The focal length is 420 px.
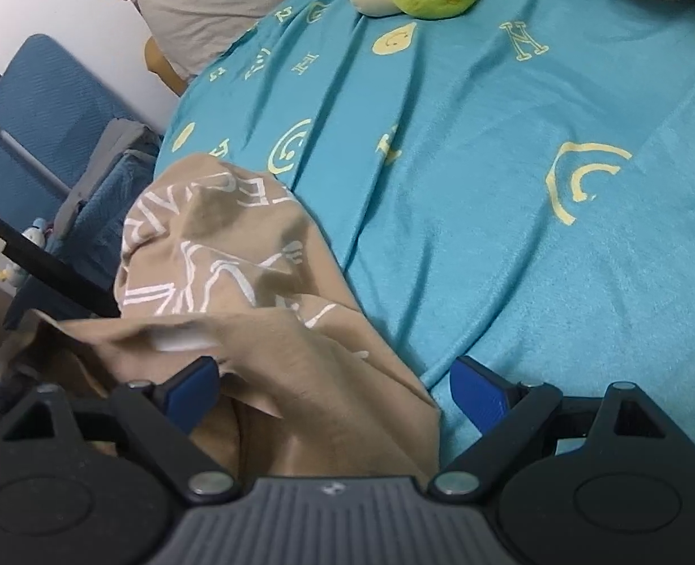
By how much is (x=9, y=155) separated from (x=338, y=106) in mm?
1396

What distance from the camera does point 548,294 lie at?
0.640 ft

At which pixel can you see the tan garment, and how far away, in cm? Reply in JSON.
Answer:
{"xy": [236, 272], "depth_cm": 24.5}

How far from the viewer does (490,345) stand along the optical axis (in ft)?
0.653

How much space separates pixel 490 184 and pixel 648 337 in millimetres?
139

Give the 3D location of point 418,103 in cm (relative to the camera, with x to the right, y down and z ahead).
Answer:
(6.4, -15.9, 34.9)

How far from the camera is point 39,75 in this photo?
3.175 ft

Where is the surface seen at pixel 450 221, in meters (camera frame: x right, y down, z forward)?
(0.065, -0.038, 0.257)

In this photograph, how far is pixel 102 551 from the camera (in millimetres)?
38

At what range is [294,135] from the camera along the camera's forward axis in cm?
44.5

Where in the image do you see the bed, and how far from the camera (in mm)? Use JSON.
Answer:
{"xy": [526, 149], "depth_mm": 254}

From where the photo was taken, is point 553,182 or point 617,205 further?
point 553,182

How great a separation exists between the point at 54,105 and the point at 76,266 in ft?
1.859

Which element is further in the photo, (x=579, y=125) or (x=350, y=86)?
(x=350, y=86)

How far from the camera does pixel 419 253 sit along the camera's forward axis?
0.254m

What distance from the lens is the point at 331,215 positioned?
328 mm

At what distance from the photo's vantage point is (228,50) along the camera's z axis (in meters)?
0.848

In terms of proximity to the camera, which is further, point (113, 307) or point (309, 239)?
point (113, 307)

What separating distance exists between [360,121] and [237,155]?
0.687 ft
